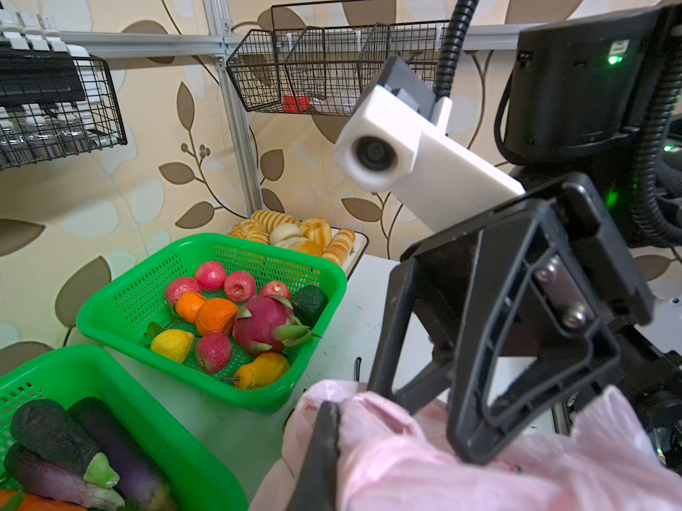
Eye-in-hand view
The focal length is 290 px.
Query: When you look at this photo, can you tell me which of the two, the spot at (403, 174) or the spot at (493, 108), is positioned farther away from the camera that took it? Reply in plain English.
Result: That's the spot at (493, 108).
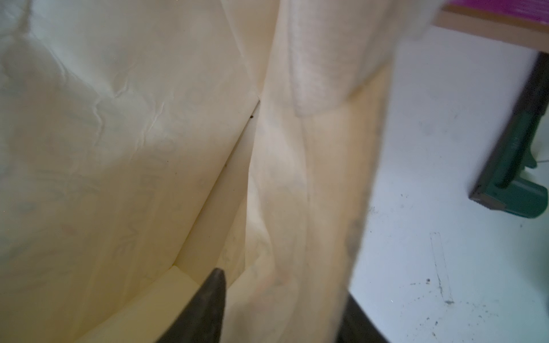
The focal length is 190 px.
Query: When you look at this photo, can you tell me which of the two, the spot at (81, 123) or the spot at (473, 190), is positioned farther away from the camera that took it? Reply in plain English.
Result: That's the spot at (473, 190).
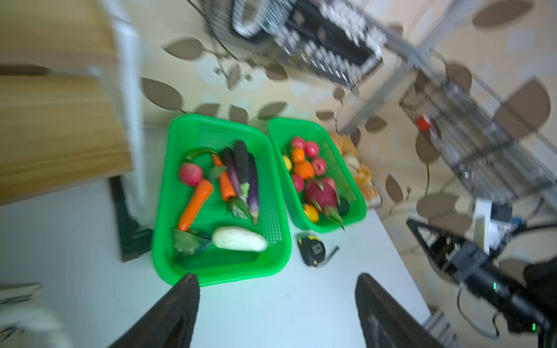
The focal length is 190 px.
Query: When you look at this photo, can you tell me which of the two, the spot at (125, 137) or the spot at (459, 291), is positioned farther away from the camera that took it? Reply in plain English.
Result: That's the spot at (459, 291).
